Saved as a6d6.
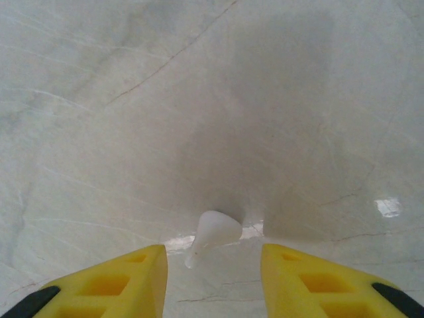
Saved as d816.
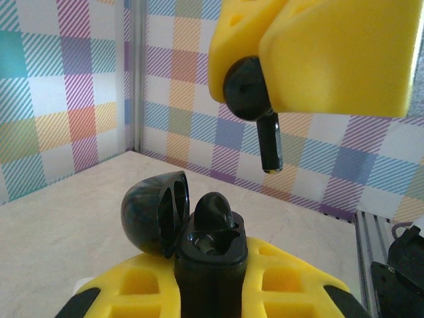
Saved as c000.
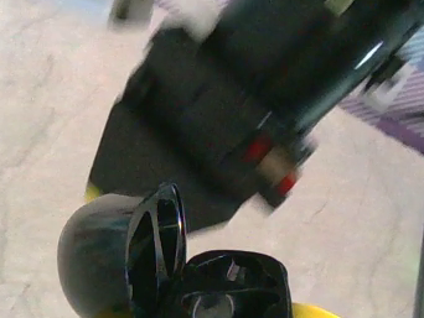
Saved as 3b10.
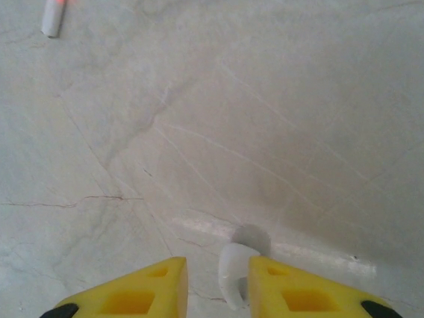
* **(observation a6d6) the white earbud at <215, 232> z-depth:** 103 mm
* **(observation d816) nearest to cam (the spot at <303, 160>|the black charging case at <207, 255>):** the black charging case at <207, 255>
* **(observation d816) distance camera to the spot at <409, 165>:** 623 mm
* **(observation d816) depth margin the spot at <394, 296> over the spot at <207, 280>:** 345 mm
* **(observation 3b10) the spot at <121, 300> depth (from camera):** 71 mm
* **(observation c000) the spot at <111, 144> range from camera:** 173 mm
